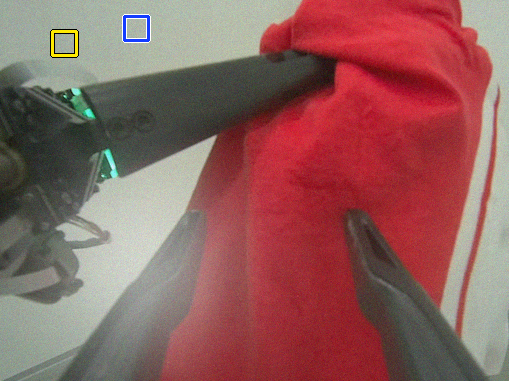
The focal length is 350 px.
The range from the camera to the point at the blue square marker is 60.9 cm.
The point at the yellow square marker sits 58.3 cm from the camera.
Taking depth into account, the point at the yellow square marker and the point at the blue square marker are 11.4 cm apart.
